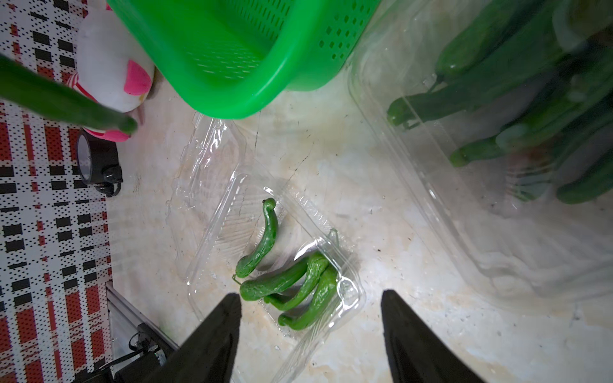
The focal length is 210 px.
**Question:** Looking at this photo, what's the depth of the surface at (436,157) in meters? No need to be exact.
**Answer:** 0.15 m

**Question:** From the camera, how far is the surface at (484,326) in meters? No need to be exact.
**Answer:** 0.14 m

**Question:** Need the farther of the surface at (399,80) and the surface at (192,136) from the camera.
**Answer:** The surface at (192,136)

**Question:** camera to the surface at (300,348) distance pls
(in meters) No need to be exact.
**Answer:** 0.23 m

**Question:** camera to the surface at (165,232) longer than camera to the surface at (370,141)? (Y/N)
**Answer:** Y

